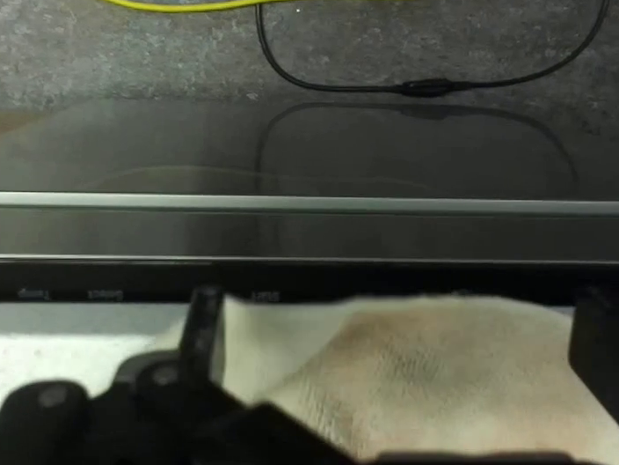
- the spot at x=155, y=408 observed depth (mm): 106
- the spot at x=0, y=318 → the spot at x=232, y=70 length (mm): 853
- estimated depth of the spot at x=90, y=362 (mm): 215
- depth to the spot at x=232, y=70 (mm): 1023
